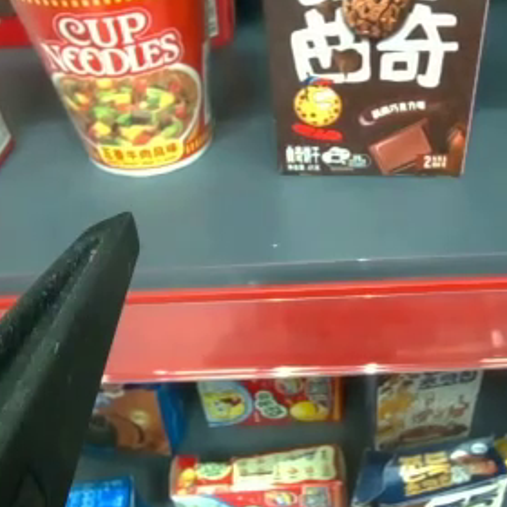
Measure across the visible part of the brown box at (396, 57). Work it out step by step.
Actual size: about 8.6 cm
Endpoints: (270, 57), (480, 57)
Apparent size = 480 - 270 = 210 px
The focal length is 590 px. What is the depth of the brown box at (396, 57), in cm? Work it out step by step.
Distance = focal length * actual size / apparent size = 590 * 8.6 / 210 = 24.2 cm
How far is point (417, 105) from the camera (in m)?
0.254
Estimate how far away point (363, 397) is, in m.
0.650
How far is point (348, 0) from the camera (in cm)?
22.6
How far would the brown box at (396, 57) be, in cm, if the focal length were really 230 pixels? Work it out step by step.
Distance = focal length * actual size / apparent size = 230 * 8.6 / 210 = 9.4 cm
